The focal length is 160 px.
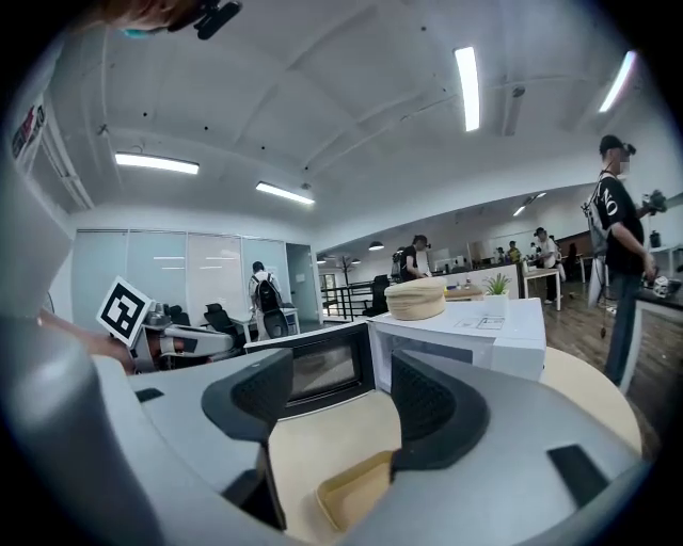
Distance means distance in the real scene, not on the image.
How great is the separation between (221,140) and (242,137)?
0.383 m

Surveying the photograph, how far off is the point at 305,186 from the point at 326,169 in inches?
44.10

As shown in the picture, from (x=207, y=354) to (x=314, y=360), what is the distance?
305 millimetres

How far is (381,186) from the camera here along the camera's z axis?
341.0 centimetres

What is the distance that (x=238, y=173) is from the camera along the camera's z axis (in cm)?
279.6

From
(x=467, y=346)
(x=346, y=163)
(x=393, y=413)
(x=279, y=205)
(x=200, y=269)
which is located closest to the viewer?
(x=467, y=346)

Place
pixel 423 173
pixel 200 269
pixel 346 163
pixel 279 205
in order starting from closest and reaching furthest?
pixel 200 269 < pixel 423 173 < pixel 346 163 < pixel 279 205

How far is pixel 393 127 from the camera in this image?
7.703 ft

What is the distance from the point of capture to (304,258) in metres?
4.873

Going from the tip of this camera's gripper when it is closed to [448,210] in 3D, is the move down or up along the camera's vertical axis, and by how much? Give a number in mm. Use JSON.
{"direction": "up", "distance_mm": 1174}

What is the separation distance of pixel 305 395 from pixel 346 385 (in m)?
0.127

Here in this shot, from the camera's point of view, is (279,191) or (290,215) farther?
(290,215)

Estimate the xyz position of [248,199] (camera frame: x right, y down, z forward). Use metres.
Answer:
(-2.264, -1.767, 3.522)

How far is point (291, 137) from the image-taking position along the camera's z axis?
2394 mm

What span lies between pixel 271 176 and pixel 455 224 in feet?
14.173

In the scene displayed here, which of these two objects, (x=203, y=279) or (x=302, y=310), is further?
(x=302, y=310)

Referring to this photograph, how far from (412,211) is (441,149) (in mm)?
1490

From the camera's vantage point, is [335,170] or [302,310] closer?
[335,170]

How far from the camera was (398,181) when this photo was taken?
315.0cm

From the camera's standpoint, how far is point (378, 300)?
3.212 meters

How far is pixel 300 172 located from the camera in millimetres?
3381

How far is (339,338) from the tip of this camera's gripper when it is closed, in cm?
36.5

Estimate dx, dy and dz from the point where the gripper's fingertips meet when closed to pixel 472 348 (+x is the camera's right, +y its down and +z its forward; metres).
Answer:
(0.246, 0.086, 0.119)

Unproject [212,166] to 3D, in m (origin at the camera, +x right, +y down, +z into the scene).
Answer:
(-2.493, -2.057, 2.372)

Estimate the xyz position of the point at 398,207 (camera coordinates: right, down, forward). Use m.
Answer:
(1.262, -1.351, 3.190)

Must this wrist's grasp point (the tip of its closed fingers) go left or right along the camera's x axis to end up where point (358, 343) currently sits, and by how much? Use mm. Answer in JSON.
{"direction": "right", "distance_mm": 64}

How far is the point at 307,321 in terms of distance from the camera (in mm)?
4872
